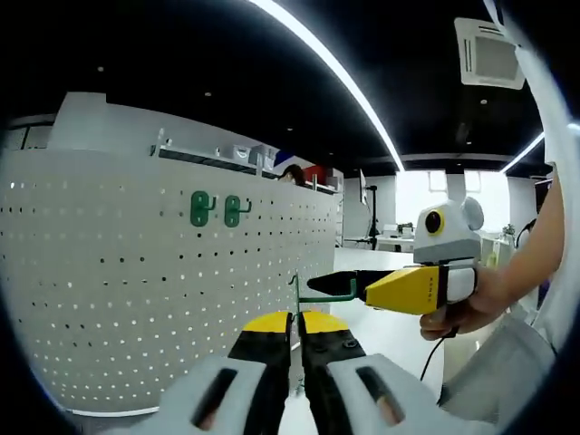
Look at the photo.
depth of the spot at (x=398, y=85) (centimeters) = 189
depth margin the spot at (x=290, y=126) over the spot at (x=286, y=268) (centimeters) = 278
depth order the spot at (x=361, y=90) vs the spot at (x=413, y=222) - farther = spot at (x=413, y=222)
depth of the spot at (x=155, y=131) (centimeters) = 193
viewer distance to the spot at (x=129, y=202) (centimeters) = 15
